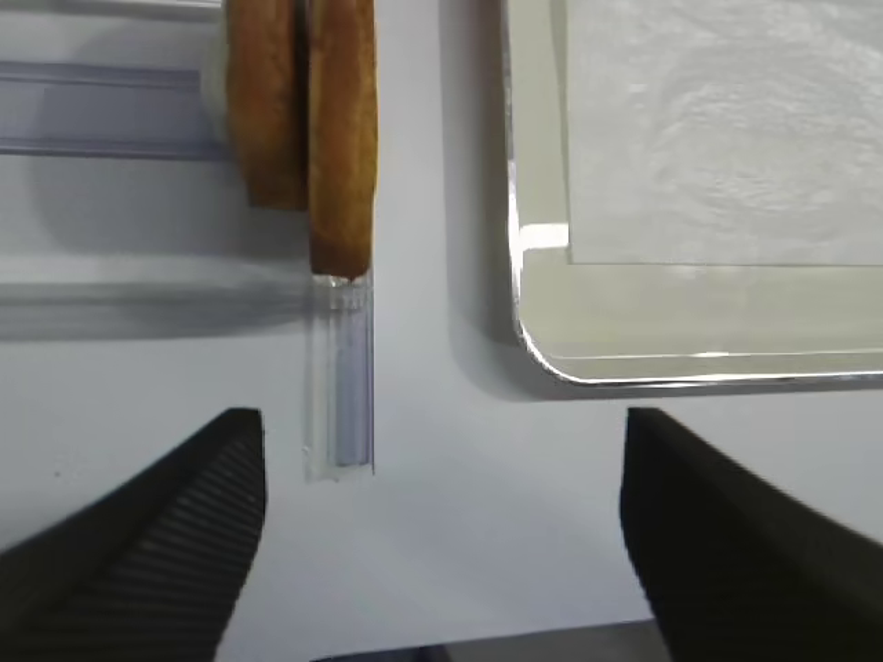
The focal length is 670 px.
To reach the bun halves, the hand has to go left.
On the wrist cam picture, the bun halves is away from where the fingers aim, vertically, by 48 mm up.
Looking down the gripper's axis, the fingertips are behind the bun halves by 80 mm.
